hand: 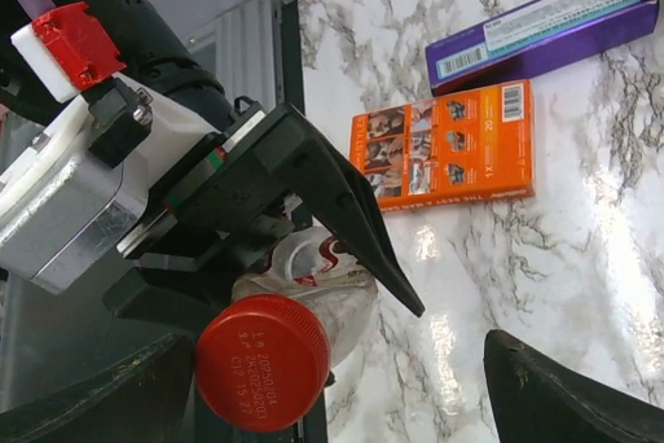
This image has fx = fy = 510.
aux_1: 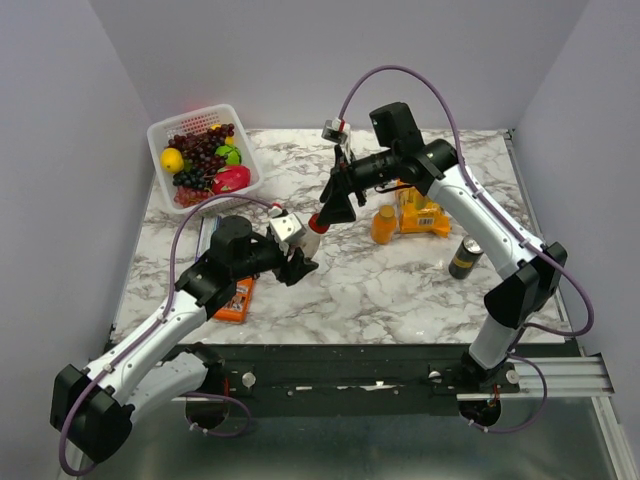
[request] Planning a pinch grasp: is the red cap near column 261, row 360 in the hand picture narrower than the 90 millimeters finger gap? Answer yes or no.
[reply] Yes
